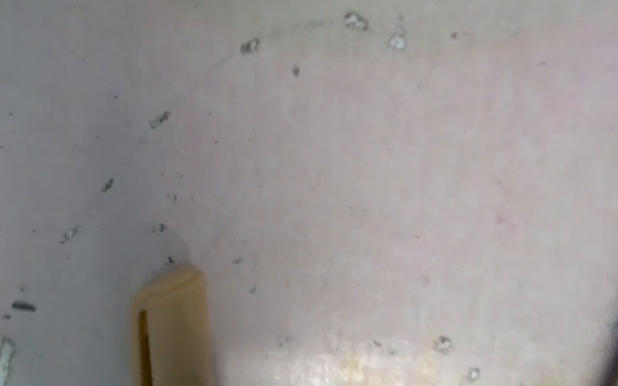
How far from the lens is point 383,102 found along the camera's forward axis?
3.75 inches

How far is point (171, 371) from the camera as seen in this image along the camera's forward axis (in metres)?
0.088

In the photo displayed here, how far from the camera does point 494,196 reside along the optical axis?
0.106 m

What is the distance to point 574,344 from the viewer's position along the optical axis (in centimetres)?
12.0

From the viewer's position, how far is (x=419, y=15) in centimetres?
9.3

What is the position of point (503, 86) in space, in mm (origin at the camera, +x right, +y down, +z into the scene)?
(37, -20, 101)

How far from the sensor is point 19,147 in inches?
3.05

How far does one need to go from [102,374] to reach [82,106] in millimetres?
56

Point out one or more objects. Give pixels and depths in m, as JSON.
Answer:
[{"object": "golden-brown cap", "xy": [174, 339], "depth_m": 0.088}]

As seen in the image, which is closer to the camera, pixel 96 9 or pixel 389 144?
pixel 96 9

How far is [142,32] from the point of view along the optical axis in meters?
0.079

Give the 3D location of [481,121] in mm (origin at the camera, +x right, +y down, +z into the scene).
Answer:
(33, -14, 101)

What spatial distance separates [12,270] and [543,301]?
4.57 inches

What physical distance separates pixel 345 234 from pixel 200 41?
4.8 cm

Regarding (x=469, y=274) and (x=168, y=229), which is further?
(x=469, y=274)

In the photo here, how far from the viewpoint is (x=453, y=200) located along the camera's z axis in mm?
104

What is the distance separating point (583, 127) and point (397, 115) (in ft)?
0.125
